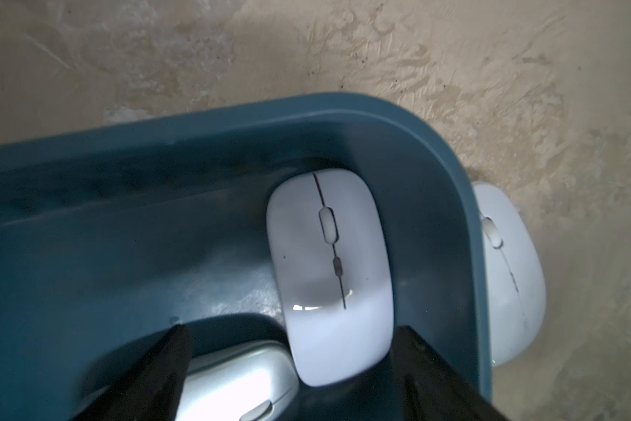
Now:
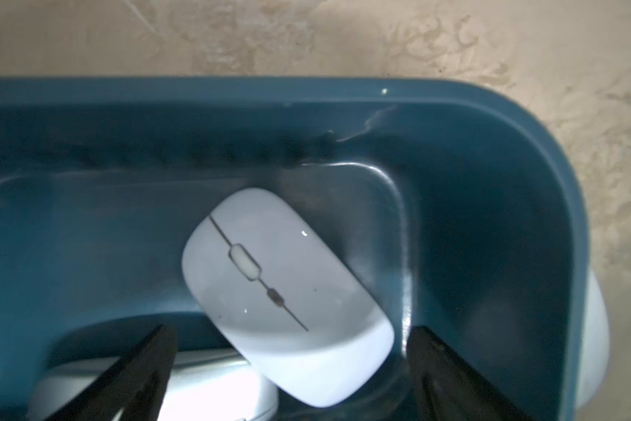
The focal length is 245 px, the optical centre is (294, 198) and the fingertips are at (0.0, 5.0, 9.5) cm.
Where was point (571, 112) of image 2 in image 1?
[492, 80]
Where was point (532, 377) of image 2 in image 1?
[460, 337]
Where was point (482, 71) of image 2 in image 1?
[403, 55]
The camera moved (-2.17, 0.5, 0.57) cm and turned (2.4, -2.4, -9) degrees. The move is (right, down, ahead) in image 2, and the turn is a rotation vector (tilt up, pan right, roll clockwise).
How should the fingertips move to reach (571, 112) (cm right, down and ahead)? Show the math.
In image 1: (492, 80)
Lens distortion: small
Corrected for the turn = (492, 80) rotated by (-2.4, 2.4, 9) degrees = (522, 122)
Disparity in x = 522 − 571 = -49 px
Pixels from centre = 522 − 294 = 228 px
Depth = (focal length × move right − pixels from centre × move ahead) ÷ disparity = (245 × (-2.17) − 228 × 0.57) ÷ (-49) = (-531.65 − 129.96) ÷ (-49) = -661.61 ÷ (-49) = 13.5 cm
Right of the camera ≈ 15.3 cm
Down from the camera ≈ -4.4 cm
Offset = (right, down, depth) − fingertips = (15.3, -4.4, 13.5) − (0.0, 5.0, 9.5) = (15.3, -9.4, 4.0) cm
Would the fingertips close on that exact spot? no
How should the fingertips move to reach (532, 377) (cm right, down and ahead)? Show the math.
In image 1: (460, 337)
Lens distortion: small
Corrected for the turn = (460, 337) rotated by (-2.4, 2.4, 9) degrees = (454, 382)
Disparity in x = 454 − 532 = -78 px
Pixels from centre = 454 − 294 = 160 px
Depth = (focal length × move right − pixels from centre × move ahead) ÷ disparity = (245 × (-2.17) − 160 × 0.57) ÷ (-78) = (-531.65 − 91.2) ÷ (-78) = -622.85 ÷ (-78) = 8.0 cm
Right of the camera ≈ 7.8 cm
Down from the camera ≈ 5.5 cm
Offset = (right, down, depth) − fingertips = (7.8, 5.5, 8.0) − (0.0, 5.0, 9.5) = (7.8, 0.5, -1.5) cm
Would the fingertips close on that exact spot? no
